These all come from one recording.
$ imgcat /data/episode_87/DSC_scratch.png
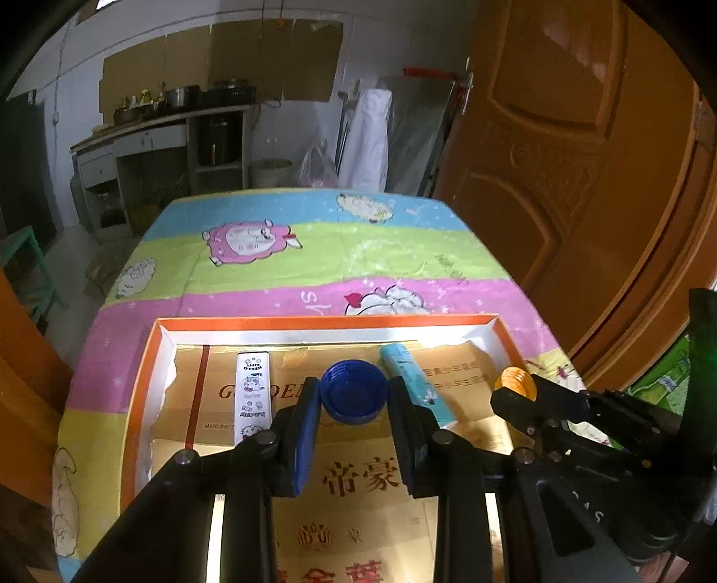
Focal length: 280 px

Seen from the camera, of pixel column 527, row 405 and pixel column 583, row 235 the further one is pixel column 583, row 235.
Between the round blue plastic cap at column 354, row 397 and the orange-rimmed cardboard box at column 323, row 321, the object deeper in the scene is the orange-rimmed cardboard box.
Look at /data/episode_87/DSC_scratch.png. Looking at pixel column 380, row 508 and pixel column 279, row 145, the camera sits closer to pixel column 380, row 508.
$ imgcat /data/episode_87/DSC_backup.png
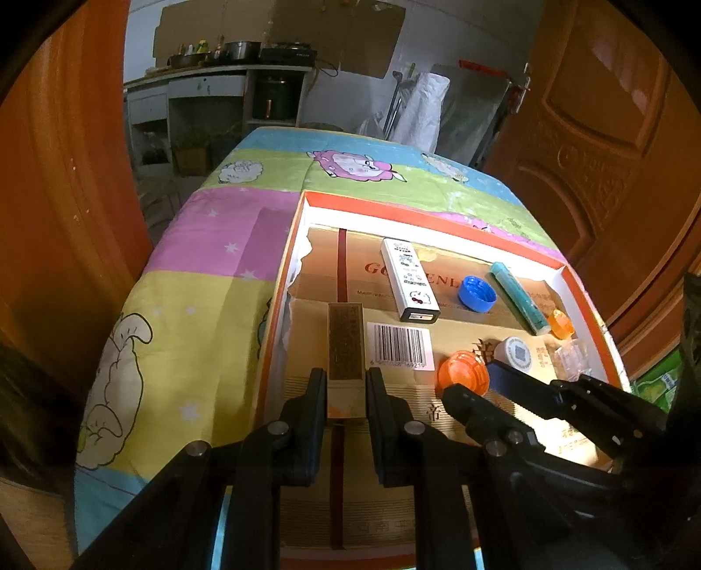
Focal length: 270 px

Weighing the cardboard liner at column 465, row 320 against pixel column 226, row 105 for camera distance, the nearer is the cardboard liner at column 465, row 320.
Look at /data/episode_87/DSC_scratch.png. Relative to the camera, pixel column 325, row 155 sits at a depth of 119.7 cm.
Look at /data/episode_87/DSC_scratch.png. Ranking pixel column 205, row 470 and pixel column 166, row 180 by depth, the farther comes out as pixel column 166, row 180.
